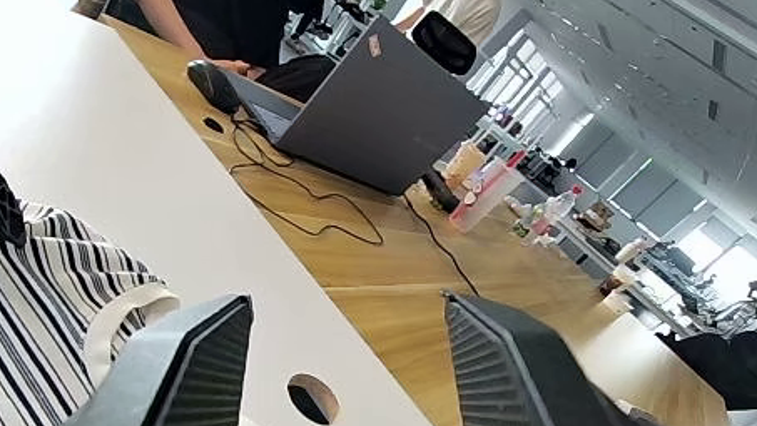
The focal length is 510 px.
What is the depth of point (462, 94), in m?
0.791
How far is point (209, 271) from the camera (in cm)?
41.4
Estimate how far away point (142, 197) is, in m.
0.435
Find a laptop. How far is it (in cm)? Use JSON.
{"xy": [386, 112], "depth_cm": 75.8}
